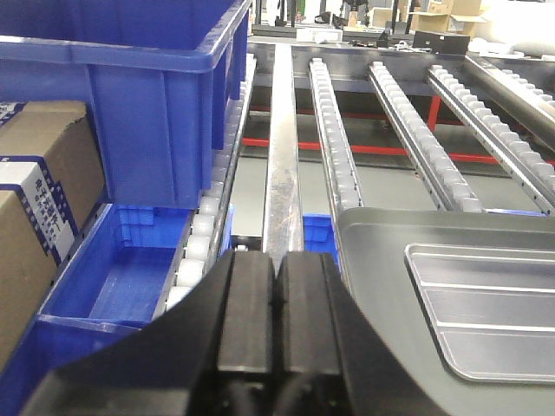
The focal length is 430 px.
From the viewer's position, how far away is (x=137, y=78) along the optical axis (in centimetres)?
37.0

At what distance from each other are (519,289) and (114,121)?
0.40 meters

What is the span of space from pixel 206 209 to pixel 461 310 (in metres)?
0.27

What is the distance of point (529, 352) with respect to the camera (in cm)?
33.2

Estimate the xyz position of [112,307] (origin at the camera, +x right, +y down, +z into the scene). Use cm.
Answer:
(-39.8, 30.4, 110.0)

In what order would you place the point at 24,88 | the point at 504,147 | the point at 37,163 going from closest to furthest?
1. the point at 37,163
2. the point at 24,88
3. the point at 504,147

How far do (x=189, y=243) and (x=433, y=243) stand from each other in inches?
9.89

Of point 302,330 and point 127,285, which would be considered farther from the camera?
point 127,285

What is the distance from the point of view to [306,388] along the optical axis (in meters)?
0.07

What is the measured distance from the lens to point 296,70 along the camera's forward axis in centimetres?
102.7

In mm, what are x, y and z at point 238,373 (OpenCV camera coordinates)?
(-5, 33, 76)

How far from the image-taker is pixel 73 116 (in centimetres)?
36.8

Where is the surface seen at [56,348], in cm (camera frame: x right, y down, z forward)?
(-38.8, 29.5, 79.1)

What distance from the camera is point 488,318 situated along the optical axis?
0.36 metres

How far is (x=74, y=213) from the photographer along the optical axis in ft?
1.22

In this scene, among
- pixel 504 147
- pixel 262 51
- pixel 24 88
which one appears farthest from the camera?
pixel 262 51

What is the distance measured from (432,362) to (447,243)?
160mm

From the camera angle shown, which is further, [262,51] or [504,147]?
[262,51]

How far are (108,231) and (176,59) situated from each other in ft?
3.21

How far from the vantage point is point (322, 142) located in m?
0.70

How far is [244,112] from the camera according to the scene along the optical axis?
0.73 meters

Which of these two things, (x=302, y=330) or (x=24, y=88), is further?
(x=24, y=88)

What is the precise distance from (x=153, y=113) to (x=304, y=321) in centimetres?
33.8
